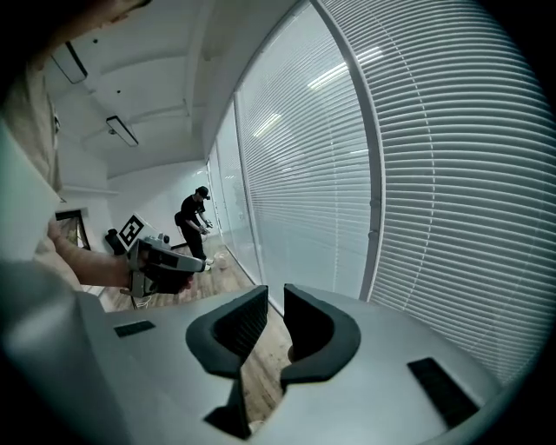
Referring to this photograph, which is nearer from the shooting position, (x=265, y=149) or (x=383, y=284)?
(x=383, y=284)

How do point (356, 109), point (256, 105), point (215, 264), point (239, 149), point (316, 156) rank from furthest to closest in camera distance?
point (215, 264)
point (239, 149)
point (256, 105)
point (316, 156)
point (356, 109)

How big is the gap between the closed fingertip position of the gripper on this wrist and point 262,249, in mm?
1173

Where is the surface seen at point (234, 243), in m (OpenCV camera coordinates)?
(-0.755, 0.421, 2.254)

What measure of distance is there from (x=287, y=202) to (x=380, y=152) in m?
0.547

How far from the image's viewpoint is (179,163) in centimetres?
280.7

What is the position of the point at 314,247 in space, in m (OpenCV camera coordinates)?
(0.207, 0.145, 0.679)

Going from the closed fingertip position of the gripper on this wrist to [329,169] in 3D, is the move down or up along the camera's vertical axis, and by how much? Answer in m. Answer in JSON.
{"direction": "up", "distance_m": 0.266}

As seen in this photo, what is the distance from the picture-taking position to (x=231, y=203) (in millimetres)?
1798

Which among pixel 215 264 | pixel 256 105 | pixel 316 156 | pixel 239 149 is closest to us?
pixel 316 156

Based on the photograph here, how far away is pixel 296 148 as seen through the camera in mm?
611

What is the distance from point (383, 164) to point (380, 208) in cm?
13.9

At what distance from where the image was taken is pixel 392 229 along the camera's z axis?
13.60 inches

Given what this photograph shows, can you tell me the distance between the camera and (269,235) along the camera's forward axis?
1.074m

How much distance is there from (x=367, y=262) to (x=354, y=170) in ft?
1.165

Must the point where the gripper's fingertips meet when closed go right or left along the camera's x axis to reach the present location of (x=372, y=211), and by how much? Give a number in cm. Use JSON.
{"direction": "right", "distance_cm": 33.6}

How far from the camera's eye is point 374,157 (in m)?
0.331

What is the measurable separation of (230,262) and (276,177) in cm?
219.5

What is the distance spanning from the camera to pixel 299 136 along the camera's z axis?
577 millimetres

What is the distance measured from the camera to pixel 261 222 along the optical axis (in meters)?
1.141

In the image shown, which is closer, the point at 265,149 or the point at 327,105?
the point at 327,105

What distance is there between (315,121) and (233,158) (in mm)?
1131

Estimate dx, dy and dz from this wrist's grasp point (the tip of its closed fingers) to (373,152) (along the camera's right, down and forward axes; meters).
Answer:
(0.312, -0.267, 0.224)

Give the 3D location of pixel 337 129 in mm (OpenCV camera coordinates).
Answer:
(235, -347, 418)

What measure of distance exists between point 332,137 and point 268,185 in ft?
1.757

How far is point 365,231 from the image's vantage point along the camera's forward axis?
17.12 inches
